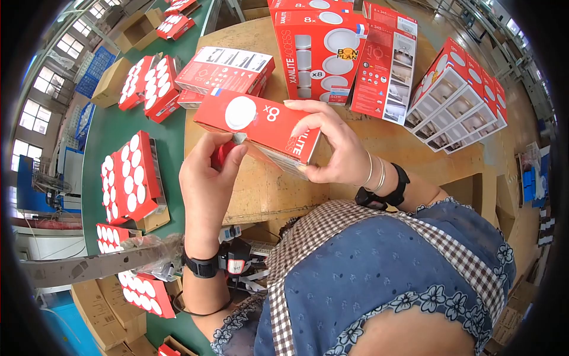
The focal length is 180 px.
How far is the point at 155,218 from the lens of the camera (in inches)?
23.34

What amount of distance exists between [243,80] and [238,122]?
0.313 m

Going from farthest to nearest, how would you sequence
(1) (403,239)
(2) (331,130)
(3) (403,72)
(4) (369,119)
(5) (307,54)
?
1. (4) (369,119)
2. (3) (403,72)
3. (5) (307,54)
4. (2) (331,130)
5. (1) (403,239)

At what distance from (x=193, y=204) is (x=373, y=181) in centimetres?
24.4

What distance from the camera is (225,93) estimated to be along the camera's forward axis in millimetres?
236

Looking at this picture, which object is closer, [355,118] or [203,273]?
[203,273]

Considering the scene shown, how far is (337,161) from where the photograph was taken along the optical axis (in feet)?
0.733

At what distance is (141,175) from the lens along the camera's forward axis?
0.521 metres

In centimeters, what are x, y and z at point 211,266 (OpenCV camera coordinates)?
(-10.0, 12.2, 21.4)

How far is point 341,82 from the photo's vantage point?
0.421 meters

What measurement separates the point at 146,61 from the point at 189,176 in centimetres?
107.7

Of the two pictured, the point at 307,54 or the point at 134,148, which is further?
the point at 134,148

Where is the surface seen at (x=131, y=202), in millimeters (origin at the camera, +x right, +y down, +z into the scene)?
(-591, 97, 510)

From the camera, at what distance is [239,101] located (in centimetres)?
23.1

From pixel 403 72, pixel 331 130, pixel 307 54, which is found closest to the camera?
pixel 331 130

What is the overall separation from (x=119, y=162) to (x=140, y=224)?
0.290m

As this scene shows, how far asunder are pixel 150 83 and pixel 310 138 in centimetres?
84.6

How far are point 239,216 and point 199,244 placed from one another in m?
0.335

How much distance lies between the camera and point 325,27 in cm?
25.0

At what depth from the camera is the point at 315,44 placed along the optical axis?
29.4 centimetres

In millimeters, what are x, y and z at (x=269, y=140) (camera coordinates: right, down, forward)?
(-19, -46, 222)

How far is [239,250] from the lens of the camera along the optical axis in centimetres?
23.8

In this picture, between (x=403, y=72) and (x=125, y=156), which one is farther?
(x=125, y=156)
